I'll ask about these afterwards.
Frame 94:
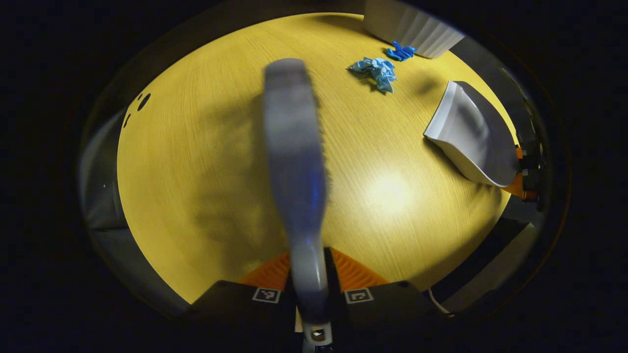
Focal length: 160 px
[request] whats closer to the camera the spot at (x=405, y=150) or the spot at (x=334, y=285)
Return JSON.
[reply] {"result": "spot at (x=334, y=285)"}
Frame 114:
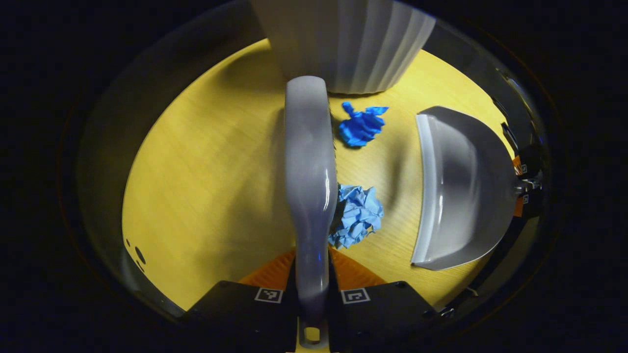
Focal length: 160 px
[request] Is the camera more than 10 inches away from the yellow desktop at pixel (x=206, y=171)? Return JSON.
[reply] {"result": false}
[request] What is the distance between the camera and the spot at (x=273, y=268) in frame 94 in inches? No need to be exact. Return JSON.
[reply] {"result_in": 4}
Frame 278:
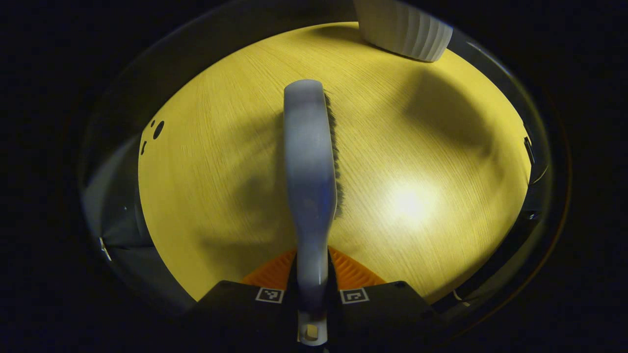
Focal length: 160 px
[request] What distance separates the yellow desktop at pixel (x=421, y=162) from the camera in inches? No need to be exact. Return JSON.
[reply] {"result_in": 5}
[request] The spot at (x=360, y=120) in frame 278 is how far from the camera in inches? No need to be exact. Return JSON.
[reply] {"result_in": 6}
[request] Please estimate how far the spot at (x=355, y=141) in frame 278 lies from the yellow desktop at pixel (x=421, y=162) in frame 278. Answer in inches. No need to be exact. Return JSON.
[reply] {"result_in": 3}
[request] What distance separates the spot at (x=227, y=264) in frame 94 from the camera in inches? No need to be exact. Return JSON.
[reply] {"result_in": 5}
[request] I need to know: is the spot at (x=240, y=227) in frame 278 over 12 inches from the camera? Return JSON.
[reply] {"result": false}
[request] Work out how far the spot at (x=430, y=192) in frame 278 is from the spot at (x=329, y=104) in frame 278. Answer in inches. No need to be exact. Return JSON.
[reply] {"result_in": 6}
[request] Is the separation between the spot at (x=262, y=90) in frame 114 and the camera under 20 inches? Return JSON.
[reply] {"result": true}
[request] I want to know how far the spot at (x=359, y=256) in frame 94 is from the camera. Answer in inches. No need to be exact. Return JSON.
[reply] {"result_in": 6}
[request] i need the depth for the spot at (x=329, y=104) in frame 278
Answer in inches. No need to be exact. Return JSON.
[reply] {"result_in": 6}
